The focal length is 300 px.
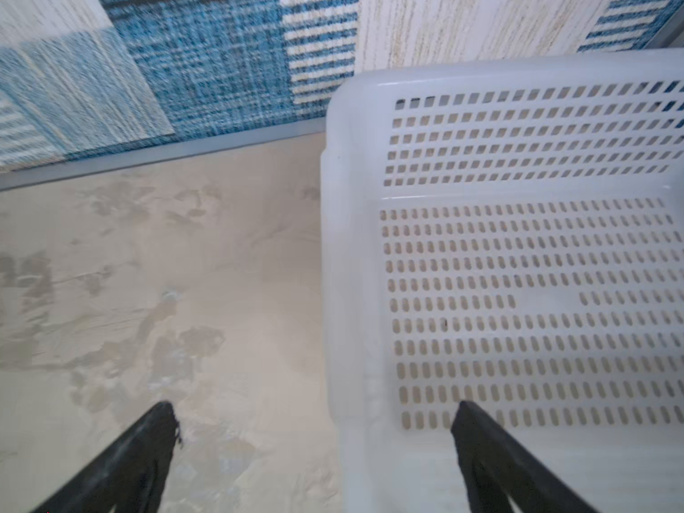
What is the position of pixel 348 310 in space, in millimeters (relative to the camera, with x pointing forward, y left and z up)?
(157, -2, -26)

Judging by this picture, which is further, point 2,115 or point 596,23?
point 596,23

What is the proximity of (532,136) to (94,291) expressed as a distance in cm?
39.6

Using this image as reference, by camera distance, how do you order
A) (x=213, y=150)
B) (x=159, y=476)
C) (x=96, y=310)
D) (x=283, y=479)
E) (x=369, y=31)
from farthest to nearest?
1. (x=213, y=150)
2. (x=369, y=31)
3. (x=96, y=310)
4. (x=283, y=479)
5. (x=159, y=476)

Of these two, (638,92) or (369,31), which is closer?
(638,92)

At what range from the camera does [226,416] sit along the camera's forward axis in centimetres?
23.0

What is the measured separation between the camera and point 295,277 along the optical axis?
271 millimetres

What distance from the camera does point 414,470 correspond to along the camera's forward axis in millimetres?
223

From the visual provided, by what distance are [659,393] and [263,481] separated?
293mm

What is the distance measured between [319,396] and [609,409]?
20.9 centimetres

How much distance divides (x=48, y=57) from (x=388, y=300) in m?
0.357

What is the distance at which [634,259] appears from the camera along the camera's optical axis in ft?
0.912

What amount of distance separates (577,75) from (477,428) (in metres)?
0.239

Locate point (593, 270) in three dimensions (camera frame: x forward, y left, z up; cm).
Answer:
(27.3, -20.7, -1.1)

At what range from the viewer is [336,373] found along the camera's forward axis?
0.147 metres

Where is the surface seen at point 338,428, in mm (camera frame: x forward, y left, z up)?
(139, 2, -72)

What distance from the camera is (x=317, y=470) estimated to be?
22.2cm

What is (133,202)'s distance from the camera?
0.293 metres

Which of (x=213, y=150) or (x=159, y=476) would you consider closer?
(x=159, y=476)

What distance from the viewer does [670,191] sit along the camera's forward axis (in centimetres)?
29.9

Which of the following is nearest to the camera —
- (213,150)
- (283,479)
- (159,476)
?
(159,476)

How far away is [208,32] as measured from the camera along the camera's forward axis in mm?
258

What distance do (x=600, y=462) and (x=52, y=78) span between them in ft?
1.755
